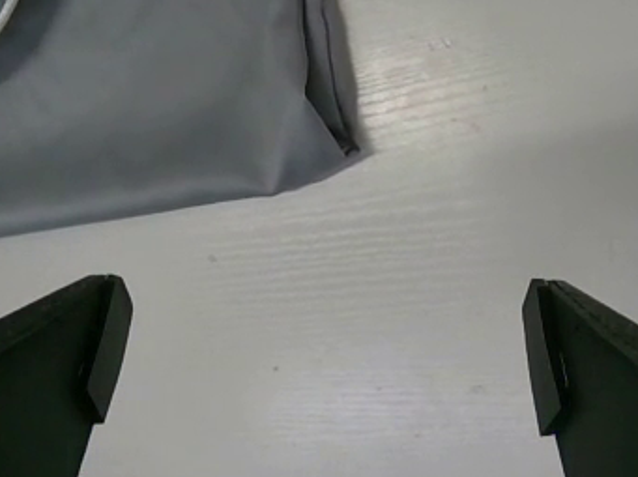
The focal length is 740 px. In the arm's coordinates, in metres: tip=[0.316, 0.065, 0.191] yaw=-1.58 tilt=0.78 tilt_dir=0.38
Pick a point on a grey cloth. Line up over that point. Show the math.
Grey cloth: at (167, 70)
Spot straight below the gripper: (488, 182)
Error right in the image ~ -0.151 m
Error up in the image ~ 0.048 m
Image right, in the arm's axes = (cos(yaw), sin(yaw)) = (cos(-1.58), sin(-1.58)) = (-0.009, -1.000)
Image up, in the arm's axes = (-sin(yaw), cos(yaw)) = (1.000, -0.009)
Move = error right * image right + error up * image up = -0.151 * (-0.009, -1.000) + 0.048 * (1.000, -0.009) = (0.049, 0.151) m
Goal = tip + move = (0.316, 0.065) + (0.049, 0.151) = (0.365, 0.216) m
Length of the move = sqrt(0.049**2 + 0.151**2) = 0.159 m
Lined up before the move (within 0.02 m)? 0.159 >= 0.02, so no
